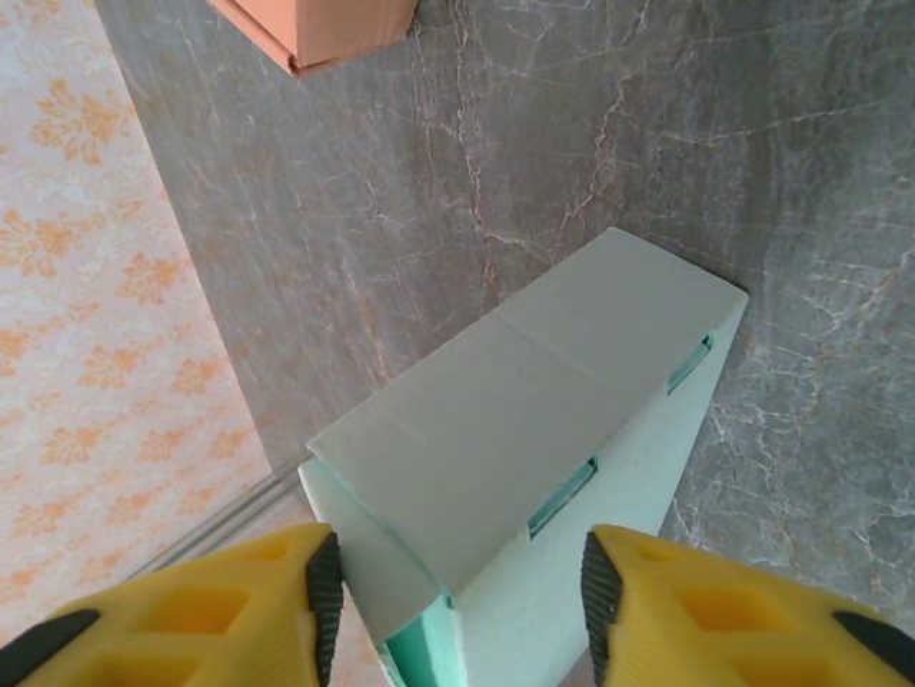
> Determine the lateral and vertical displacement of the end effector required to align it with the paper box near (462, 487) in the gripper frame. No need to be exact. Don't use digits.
one millimetre to the left and five millimetres up
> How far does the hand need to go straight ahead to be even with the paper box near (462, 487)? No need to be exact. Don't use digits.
nine millimetres
